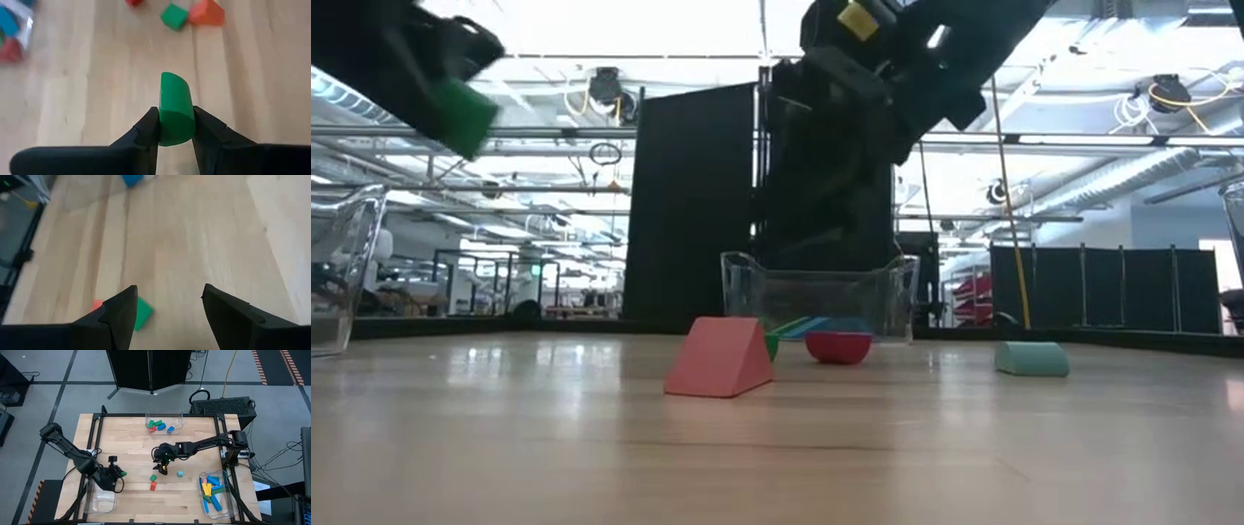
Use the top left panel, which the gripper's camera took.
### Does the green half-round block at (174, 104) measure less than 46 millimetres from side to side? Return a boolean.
true

